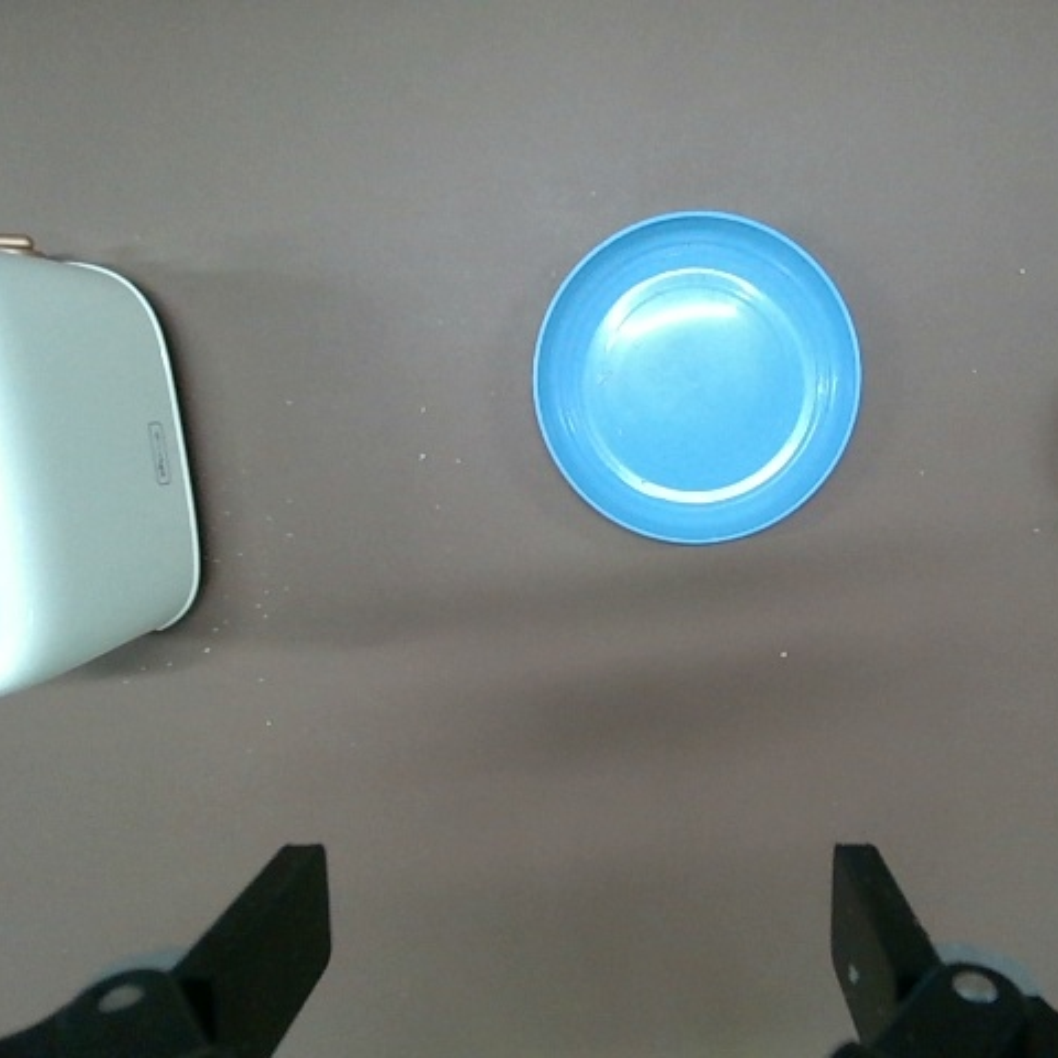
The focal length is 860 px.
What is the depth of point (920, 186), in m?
0.519
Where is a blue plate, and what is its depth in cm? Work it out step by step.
Location: (697, 369)
Opposite edges: (580, 494), (813, 262)
Span in pixels = √((813 - 580)² + (494 - 262)²) = 329 px
True span ≈ 19.8 cm
Depth = focal length · true span / span in pixels = 860 · 19.8 / 329 = 51.8 cm
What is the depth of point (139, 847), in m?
0.598
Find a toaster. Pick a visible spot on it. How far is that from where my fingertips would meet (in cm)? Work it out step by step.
Where the fingertips would meet: pixel (583, 861), depth ≈ 16.4 cm
Toaster: pixel (60, 497), depth ≈ 41.7 cm
Ahead = object depth - fingertip depth = 41.7 - 16.4 = 25.3 cm
Right of the fingertips ≈ -27.3 cm
Down from the fingertips ≈ -8.3 cm
Total distance = √(ahead² + right² + down²) = √(25.3² + (-27.3)² + (-8.3)²) = 38.1 cm
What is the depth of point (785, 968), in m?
0.614
